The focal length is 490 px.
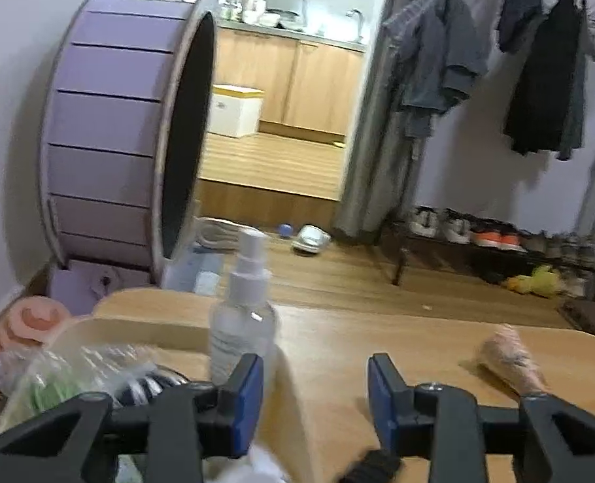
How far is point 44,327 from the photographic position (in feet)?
2.983

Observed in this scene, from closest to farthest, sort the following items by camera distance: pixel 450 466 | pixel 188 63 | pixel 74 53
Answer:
pixel 450 466
pixel 74 53
pixel 188 63

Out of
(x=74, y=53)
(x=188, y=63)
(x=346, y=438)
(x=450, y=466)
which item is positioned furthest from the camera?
(x=188, y=63)

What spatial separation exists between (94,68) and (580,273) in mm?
2111

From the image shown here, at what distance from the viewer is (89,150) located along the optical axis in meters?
0.950

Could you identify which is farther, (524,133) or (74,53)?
(524,133)

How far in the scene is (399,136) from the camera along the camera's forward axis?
187.3cm

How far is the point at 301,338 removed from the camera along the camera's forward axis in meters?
0.428

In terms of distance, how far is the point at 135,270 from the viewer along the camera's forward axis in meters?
1.162

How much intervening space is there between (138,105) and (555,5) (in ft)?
5.100

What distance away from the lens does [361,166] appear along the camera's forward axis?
79.80 inches

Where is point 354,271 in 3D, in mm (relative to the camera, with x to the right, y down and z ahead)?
(222, 118, 1910)

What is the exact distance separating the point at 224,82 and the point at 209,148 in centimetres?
94.5

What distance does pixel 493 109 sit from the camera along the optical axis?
201.6 centimetres

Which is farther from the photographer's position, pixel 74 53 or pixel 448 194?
pixel 448 194

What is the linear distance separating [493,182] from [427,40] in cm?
79.5

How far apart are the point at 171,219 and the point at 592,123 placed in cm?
199.2

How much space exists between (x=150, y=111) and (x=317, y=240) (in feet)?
3.878

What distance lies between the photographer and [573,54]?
150.0 centimetres

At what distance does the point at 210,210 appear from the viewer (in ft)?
7.192

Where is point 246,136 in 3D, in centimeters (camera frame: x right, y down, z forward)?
(-34.8, -71.8, 327.2)

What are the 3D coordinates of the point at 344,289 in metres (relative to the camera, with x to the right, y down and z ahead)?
(0.170, 0.171, 1.745)

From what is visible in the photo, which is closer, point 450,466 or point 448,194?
point 450,466
